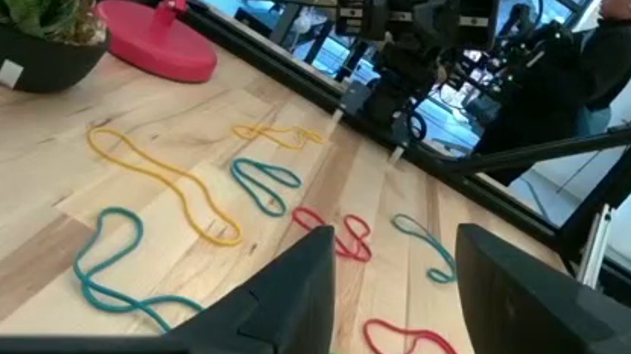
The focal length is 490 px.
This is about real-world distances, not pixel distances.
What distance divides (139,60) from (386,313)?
37.5 centimetres

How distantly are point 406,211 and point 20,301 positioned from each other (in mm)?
425

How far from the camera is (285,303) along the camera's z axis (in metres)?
0.070

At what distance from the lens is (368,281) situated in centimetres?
43.2

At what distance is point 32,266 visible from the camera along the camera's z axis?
281 millimetres

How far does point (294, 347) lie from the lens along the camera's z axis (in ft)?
0.214

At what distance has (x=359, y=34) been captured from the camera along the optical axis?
0.579m

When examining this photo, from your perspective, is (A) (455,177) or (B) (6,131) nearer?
(B) (6,131)

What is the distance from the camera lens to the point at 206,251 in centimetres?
36.1

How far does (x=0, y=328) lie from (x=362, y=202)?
37.6cm

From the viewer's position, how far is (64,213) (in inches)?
12.75

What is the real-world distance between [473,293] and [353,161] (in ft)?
1.825

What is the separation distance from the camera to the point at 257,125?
585mm

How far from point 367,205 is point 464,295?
0.461m

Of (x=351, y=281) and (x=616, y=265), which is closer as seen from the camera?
(x=351, y=281)

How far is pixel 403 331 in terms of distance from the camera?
0.396 meters

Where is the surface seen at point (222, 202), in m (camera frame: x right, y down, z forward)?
(-0.076, 0.021, 0.421)

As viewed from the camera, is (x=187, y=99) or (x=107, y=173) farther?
(x=187, y=99)

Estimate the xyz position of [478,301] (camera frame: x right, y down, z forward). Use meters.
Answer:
(0.030, 0.023, 0.090)

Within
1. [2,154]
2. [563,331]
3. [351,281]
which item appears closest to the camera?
[563,331]

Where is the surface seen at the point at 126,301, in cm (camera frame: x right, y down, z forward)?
(-10.6, 7.1, 29.1)

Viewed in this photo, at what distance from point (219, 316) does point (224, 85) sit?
23.39 inches

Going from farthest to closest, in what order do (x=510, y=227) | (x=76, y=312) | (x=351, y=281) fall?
(x=510, y=227) > (x=351, y=281) > (x=76, y=312)
